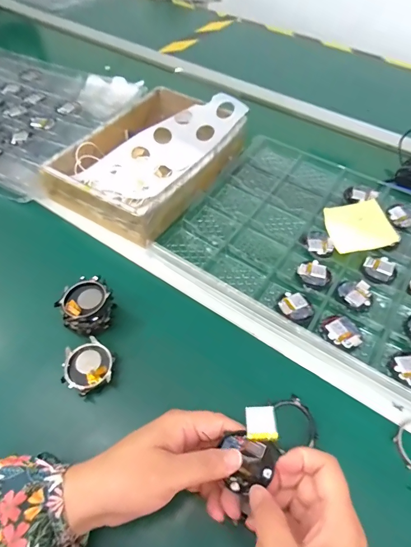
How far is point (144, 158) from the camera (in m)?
0.49
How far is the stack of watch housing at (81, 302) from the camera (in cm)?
36.9
